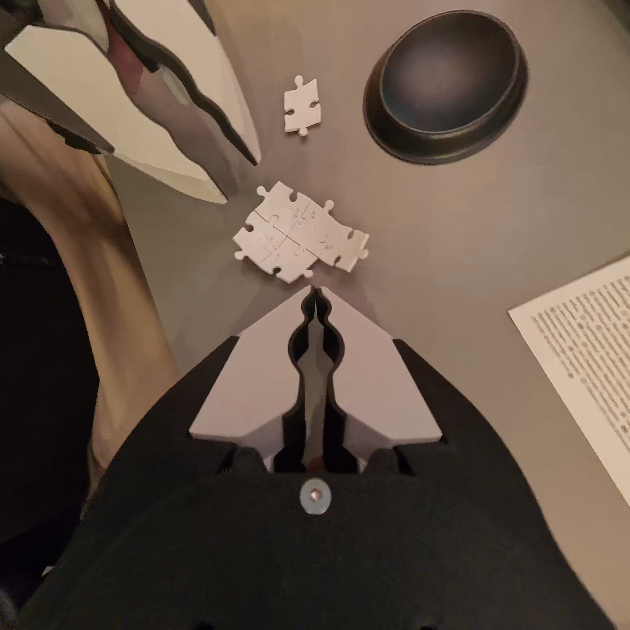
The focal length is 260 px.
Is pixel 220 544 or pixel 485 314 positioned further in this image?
pixel 485 314

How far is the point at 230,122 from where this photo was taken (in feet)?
0.469

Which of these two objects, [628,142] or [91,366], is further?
[91,366]

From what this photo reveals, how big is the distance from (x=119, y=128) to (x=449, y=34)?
7.26 inches

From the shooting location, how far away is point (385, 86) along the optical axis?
157 mm

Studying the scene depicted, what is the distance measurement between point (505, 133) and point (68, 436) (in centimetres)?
32.8

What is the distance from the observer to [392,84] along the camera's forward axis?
6.16 inches

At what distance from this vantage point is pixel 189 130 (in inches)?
8.00

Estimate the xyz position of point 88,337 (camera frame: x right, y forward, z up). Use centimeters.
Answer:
(-17.3, 20.2, -1.7)

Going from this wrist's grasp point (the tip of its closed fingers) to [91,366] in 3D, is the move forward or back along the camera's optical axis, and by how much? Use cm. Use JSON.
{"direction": "forward", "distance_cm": 4.5}

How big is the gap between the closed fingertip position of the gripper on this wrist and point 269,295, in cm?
4.1

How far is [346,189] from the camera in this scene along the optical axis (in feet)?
0.562

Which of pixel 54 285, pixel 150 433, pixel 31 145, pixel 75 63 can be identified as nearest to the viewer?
pixel 150 433

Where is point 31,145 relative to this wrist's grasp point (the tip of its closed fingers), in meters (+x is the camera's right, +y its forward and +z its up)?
(-0.253, 0.083, 0.136)

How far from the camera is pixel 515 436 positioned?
139 mm

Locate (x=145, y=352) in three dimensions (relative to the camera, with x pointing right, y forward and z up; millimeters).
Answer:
(-129, 201, -28)

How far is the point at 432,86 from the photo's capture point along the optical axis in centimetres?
15.1

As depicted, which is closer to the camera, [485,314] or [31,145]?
[485,314]

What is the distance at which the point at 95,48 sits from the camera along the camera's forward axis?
0.362 feet

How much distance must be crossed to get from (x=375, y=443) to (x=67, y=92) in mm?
178

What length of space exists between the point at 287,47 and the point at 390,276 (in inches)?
7.17

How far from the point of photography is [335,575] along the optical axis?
0.041m

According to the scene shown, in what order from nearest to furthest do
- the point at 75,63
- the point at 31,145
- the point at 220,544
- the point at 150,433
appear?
1. the point at 220,544
2. the point at 150,433
3. the point at 75,63
4. the point at 31,145

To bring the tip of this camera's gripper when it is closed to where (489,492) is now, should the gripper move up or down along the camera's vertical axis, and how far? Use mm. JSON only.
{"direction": "down", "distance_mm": 51}

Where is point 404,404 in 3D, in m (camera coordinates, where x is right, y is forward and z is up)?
(0.024, 0.072, -0.024)

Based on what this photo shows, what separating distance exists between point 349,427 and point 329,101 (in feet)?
0.673

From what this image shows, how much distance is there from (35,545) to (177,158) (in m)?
0.237
